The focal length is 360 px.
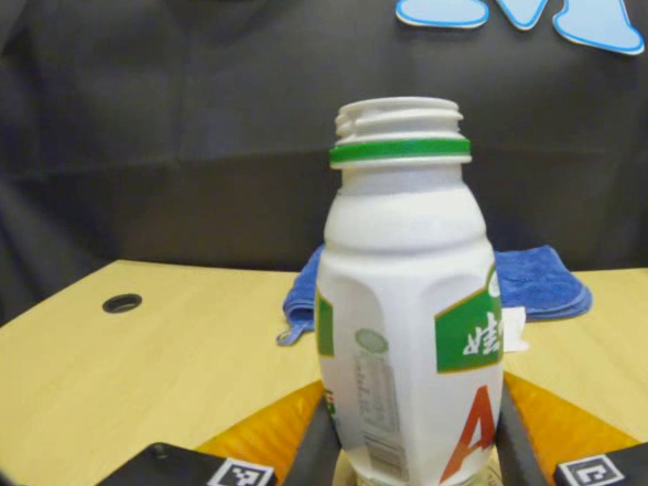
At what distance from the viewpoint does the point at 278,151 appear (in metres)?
0.451

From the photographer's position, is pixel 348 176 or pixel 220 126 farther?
pixel 220 126

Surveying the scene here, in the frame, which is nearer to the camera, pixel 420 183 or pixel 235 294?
pixel 420 183

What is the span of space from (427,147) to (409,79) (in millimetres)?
385

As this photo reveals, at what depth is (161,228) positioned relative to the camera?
1.724 feet

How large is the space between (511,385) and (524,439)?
38mm

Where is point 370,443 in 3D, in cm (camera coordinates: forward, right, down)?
(9.9, 1.1, 7.6)

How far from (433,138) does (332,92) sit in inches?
15.22

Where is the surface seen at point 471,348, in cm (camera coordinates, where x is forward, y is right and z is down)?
(8.2, 3.7, 3.2)

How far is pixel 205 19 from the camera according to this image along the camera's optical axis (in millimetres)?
408

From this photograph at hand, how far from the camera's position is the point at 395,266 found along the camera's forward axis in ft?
0.267

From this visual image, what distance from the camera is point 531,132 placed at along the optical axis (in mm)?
390

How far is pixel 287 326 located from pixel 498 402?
293mm

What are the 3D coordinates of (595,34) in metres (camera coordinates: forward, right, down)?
(0.305, 0.365, -0.348)

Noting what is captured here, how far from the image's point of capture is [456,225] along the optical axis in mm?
81

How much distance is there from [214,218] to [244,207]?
0.053 m

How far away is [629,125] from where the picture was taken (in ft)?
1.104

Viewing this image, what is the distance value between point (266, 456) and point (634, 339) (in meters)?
0.361

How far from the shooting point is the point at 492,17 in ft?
1.124

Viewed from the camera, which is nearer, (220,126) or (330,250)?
(330,250)

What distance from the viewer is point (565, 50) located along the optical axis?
0.338 meters
